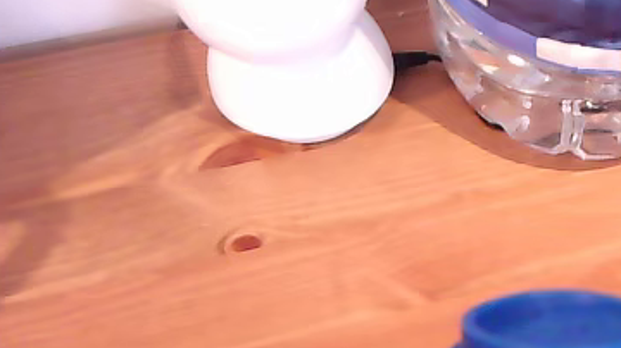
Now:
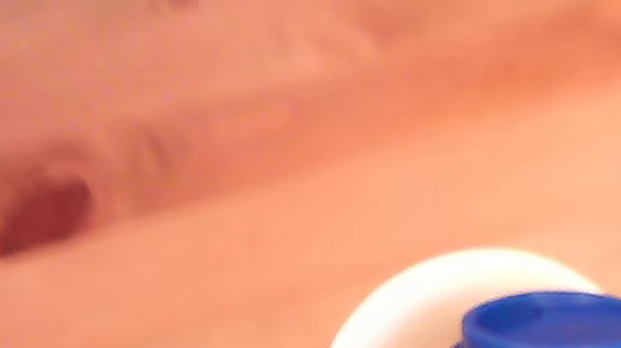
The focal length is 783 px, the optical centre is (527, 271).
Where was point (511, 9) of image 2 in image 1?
[545, 271]
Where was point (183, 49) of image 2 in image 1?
[248, 296]
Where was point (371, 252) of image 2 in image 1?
out of view
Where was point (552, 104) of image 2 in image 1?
out of view
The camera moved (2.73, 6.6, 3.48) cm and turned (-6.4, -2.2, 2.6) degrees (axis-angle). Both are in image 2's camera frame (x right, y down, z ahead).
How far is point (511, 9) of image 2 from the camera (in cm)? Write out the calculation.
Same point in image 1: (545, 271)
Lens distortion: small
Without the rotation = (545, 271) rotated by (6.4, 2.2, -2.6) degrees = (573, 182)
Shift in y = 182 - 9 = 173 px
Pixels from centre = 182 - 271 = -89 px
Depth = (focal length × move down - pixels from centre × move ahead) / shift = (783 × 6.6 - (-89) × 3.48) / 173 = (5167.8 - (-309.72)) / 173 = 5477.52 / 173 = 31.7 cm
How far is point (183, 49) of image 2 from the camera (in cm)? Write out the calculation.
Same point in image 1: (248, 296)
Lens distortion: small
Without the rotation = (248, 296) rotated by (6.4, 2.2, -2.6) degrees = (280, 220)
Shift in y = 220 - 49 = 171 px
Pixels from centre = 220 - 271 = -51 px
Depth = (focal length × move down - pixels from centre × move ahead) / shift = (783 × 6.6 - (-51) × 3.48) / 171 = (5167.8 - (-177.48)) / 171 = 5345.28 / 171 = 31.3 cm
